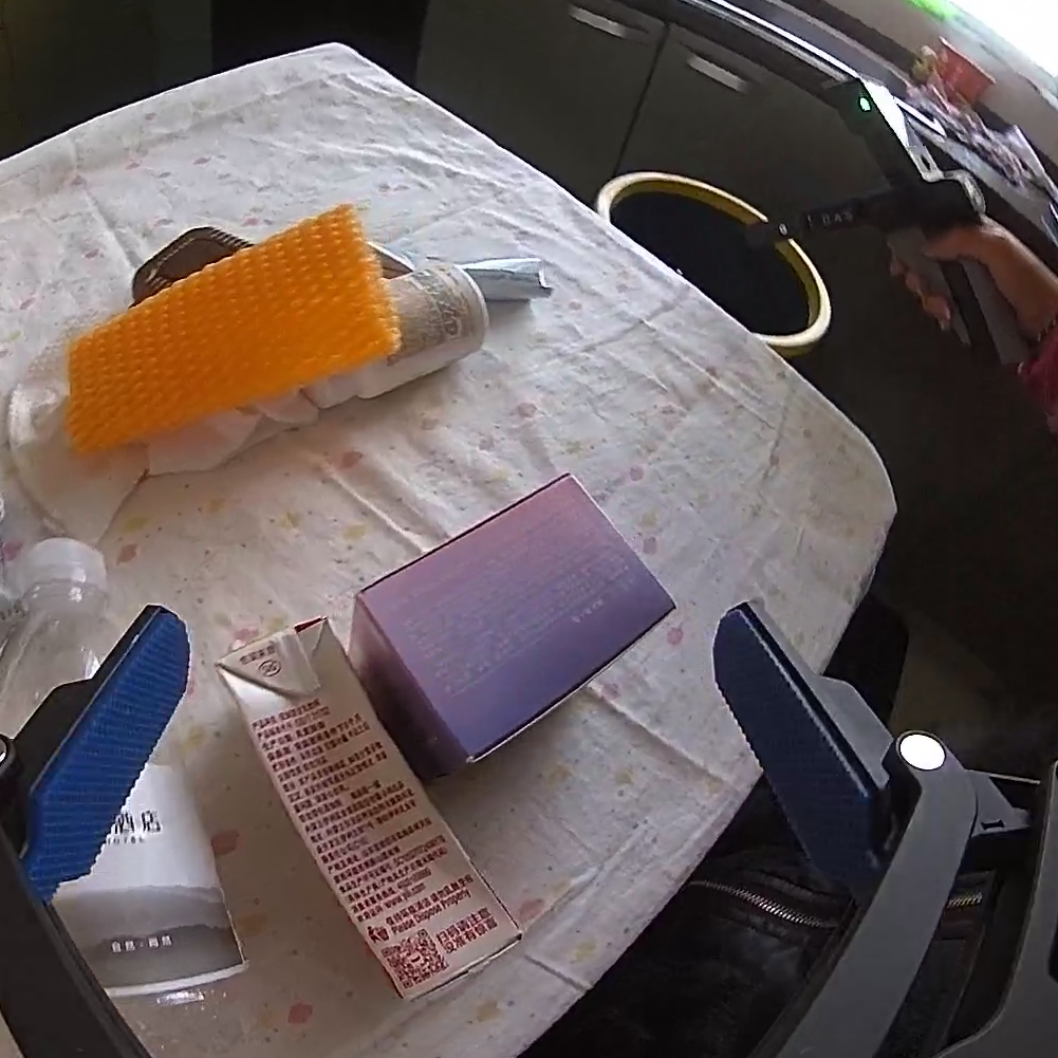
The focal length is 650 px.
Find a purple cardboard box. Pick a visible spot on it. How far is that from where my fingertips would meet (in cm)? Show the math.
Where the fingertips would meet: at (442, 607), depth ~ 13.1 cm
Purple cardboard box: at (487, 629), depth ~ 16.4 cm
Ahead = object depth - fingertip depth = 16.4 - 13.1 = 3.3 cm
Right of the fingertips ~ 1.2 cm
Down from the fingertips ~ 1.5 cm
Distance = sqrt(ahead**2 + right**2 + down**2) = sqrt(3.3**2 + 1.2**2 + 1.5**2) = 3.8 cm
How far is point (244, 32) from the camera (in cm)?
116.7
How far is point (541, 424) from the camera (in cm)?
30.8
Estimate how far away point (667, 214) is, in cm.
59.3
